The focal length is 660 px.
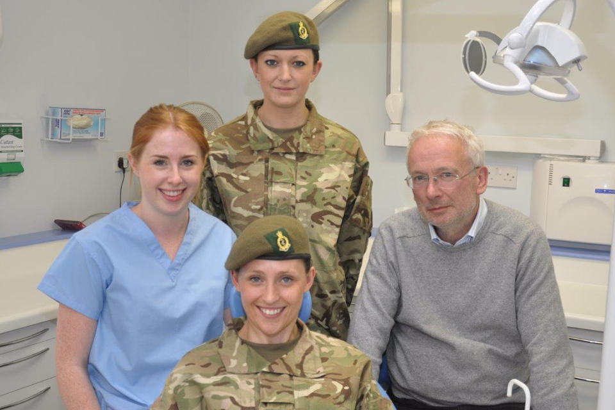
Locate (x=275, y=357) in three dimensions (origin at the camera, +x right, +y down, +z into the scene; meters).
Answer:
(-0.07, 0.34, 1.45)

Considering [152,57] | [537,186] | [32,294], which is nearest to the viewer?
[32,294]

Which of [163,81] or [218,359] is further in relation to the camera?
[163,81]

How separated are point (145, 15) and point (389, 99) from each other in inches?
48.9

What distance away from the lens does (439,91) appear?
2.83 metres

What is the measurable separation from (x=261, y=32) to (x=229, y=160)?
0.37 meters

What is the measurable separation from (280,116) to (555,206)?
1221mm

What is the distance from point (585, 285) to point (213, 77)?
6.64 ft

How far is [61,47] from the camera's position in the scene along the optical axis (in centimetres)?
270

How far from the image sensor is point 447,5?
2.77m

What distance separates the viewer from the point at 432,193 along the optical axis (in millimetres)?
1671

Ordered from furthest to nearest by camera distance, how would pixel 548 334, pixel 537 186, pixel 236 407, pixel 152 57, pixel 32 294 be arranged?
pixel 152 57 > pixel 537 186 > pixel 32 294 > pixel 548 334 > pixel 236 407

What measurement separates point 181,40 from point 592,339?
7.84 feet

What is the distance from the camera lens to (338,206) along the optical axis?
74.8 inches

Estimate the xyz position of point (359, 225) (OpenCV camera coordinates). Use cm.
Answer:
(16, 6, 199)

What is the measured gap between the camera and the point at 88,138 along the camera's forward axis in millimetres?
2801

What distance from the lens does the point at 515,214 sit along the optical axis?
176cm

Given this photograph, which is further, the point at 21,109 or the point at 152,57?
the point at 152,57

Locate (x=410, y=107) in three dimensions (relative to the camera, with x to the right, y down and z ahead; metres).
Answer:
(0.46, -0.43, 2.90)

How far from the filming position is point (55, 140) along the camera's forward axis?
266cm

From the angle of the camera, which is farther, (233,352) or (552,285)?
(552,285)

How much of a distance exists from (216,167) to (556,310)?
3.28 feet

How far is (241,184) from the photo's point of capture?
1892mm
